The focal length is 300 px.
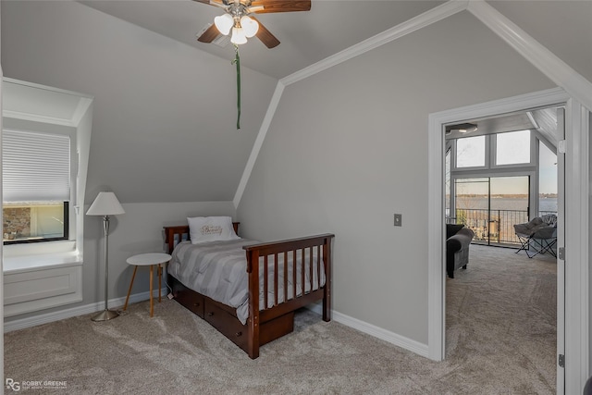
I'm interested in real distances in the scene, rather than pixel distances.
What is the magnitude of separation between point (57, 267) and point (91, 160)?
1.14m

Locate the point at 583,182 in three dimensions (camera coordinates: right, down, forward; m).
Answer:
(1.66, -0.09, 1.74)

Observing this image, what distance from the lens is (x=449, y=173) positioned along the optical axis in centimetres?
828

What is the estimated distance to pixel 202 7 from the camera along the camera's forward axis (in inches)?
85.1

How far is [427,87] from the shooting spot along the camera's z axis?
7.80 feet

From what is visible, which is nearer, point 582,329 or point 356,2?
point 582,329

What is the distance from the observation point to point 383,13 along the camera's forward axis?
2.26 meters

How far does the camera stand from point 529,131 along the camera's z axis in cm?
703

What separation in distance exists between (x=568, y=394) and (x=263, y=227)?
10.2 feet

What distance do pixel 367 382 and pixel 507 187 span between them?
7336 millimetres

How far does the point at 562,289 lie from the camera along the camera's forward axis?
1.82m

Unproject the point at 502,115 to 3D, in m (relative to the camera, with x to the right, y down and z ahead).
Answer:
(1.39, -0.55, 2.03)

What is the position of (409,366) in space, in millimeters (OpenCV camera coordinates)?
(843, 1259, 2244)

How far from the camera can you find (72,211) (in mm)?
3703

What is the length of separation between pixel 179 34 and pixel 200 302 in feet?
8.24

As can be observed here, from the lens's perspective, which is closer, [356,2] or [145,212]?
[356,2]

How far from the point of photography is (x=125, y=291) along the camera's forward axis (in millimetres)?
3578

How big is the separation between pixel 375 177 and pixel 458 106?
0.84 meters

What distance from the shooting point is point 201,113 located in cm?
326

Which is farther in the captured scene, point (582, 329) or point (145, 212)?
point (145, 212)

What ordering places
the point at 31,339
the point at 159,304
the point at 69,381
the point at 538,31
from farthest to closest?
the point at 159,304, the point at 31,339, the point at 69,381, the point at 538,31

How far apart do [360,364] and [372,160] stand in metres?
1.67

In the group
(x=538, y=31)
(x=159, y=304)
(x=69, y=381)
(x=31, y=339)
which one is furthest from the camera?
(x=159, y=304)
